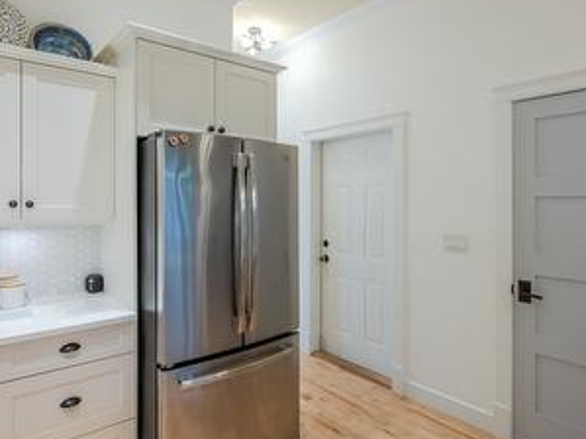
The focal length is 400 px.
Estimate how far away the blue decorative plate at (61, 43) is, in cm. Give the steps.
Edges: (30, 37), (93, 50)
True size ≈ 35.9 cm
Apparent size = √((93 − 30)² + (50 − 37)²) = 64 px
Depth = focal length × true size ÷ apparent size = 400 × 35.9 ÷ 64 = 224.4 cm
